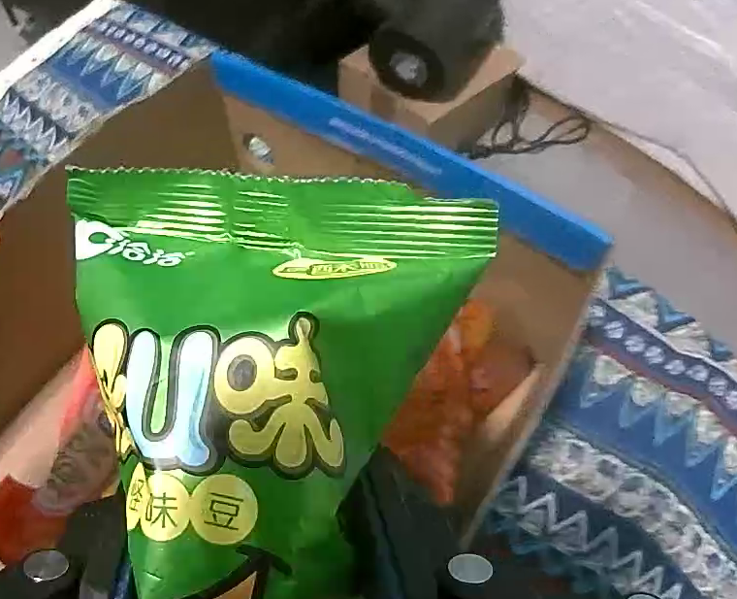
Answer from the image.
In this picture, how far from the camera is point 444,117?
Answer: Its depth is about 77.9 centimeters.
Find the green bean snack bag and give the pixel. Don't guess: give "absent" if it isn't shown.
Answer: 242,415
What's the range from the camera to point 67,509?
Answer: 22.4 centimeters.
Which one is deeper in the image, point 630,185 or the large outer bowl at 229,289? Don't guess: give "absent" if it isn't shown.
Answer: absent
